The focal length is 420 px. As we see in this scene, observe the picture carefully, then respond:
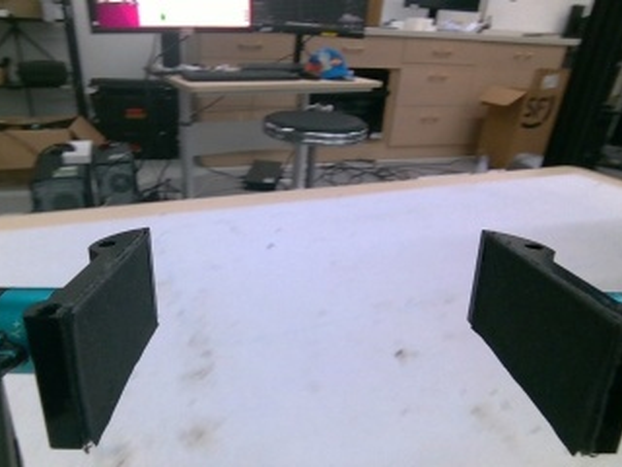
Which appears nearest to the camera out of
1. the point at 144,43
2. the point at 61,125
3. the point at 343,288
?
the point at 343,288

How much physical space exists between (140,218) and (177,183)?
1920 mm

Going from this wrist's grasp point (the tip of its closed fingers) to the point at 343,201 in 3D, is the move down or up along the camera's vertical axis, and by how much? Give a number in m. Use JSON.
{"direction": "up", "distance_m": 0.042}

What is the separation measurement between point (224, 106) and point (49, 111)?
1.251m

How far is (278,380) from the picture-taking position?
228 mm

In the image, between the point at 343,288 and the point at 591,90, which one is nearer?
the point at 343,288

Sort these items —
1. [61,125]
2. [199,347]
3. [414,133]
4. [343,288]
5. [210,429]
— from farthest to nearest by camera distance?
[414,133]
[61,125]
[343,288]
[199,347]
[210,429]

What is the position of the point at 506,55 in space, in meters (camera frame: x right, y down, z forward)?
(1.345, -1.235, 3.039)

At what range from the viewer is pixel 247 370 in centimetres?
23.2

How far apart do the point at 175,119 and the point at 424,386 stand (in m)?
2.629

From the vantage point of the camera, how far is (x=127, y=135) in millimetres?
2512

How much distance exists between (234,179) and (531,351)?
240.5cm

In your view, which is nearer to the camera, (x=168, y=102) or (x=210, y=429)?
(x=210, y=429)

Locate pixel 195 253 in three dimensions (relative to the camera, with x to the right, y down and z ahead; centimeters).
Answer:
(-9.6, 1.7, 34.1)

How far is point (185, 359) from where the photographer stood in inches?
9.28

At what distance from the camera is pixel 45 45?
8.497 ft

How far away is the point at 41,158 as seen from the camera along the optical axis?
1.375 m

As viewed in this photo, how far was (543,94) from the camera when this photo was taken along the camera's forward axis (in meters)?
2.733

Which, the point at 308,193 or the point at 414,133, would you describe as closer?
the point at 308,193

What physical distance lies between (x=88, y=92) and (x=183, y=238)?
2.703m

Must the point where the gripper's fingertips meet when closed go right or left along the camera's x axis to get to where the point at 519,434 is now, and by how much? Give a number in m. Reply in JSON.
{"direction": "right", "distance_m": 0.099}

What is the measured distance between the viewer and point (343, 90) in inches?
63.40

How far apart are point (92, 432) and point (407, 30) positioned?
3044 millimetres

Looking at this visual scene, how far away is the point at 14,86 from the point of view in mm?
2357

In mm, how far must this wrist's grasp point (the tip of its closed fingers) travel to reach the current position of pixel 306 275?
214

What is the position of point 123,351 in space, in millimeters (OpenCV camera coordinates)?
(-36, 23, 78)

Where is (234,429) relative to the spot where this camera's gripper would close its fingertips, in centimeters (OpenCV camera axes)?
(-3.6, 8.7, 8.4)
